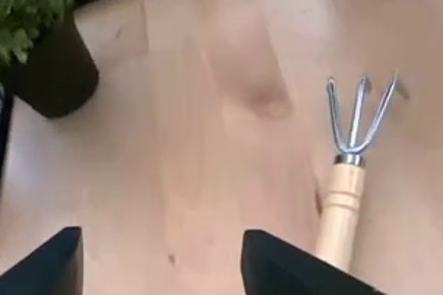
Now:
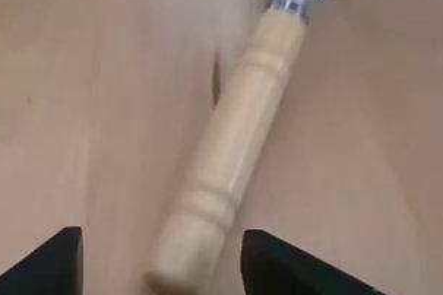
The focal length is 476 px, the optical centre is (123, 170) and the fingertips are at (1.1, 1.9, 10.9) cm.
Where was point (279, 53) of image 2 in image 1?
[349, 193]
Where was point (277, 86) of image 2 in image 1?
[352, 215]
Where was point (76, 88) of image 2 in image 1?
[235, 229]
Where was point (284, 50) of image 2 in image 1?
[352, 190]
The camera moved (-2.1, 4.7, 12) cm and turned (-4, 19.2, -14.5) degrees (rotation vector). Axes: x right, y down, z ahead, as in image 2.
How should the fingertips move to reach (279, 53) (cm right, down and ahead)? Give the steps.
Match in image 1: (349, 193)
Lens distortion: small
Without the rotation = (349, 193) rotated by (4, -19.2, 14.5) degrees = (168, 191)
Shift in y = 191 - 53 = 138 px
Pixels from centre = 191 - 170 = 21 px
Depth = (focal length × move down - pixels from centre × move ahead) / shift = (476 × 4.7 - 21 × 12) / 138 = (2237.2 - 252) / 138 = 1985.2 / 138 = 14.4 cm
Right of the camera = (x - centre x) × depth / focal length = (279 - 123) × 14.4 / 476 = 4.7 cm
Down from the camera = (y - centre y) × depth / focal length = (53 - 170) × 14.4 / 476 = -3.5 cm
Offset = (right, down, depth) - fingertips = (4.7, -3.5, 14.4) - (1.1, 1.9, 10.9) = (3.6, -5.4, 3.5) cm
Between the fingers? no
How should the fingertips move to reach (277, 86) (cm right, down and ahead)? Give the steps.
Match in image 1: (352, 215)
Lens distortion: small
Without the rotation = (352, 215) rotated by (4, -19.2, 14.5) degrees = (165, 211)
Shift in y = 211 - 86 = 125 px
Pixels from centre = 211 - 170 = 41 px
Depth = (focal length × move down - pixels from centre × move ahead) / shift = (476 × 4.7 - 41 × 12) / 125 = (2237.2 - 492) / 125 = 1745.2 / 125 = 14.0 cm
Right of the camera = (x - centre x) × depth / focal length = (277 - 123) × 14.0 / 476 = 4.5 cm
Down from the camera = (y - centre y) × depth / focal length = (86 - 170) × 14.0 / 476 = -2.5 cm
Offset = (right, down, depth) - fingertips = (4.5, -2.5, 14.0) - (1.1, 1.9, 10.9) = (3.4, -4.4, 3.1) cm
Between the fingers? no
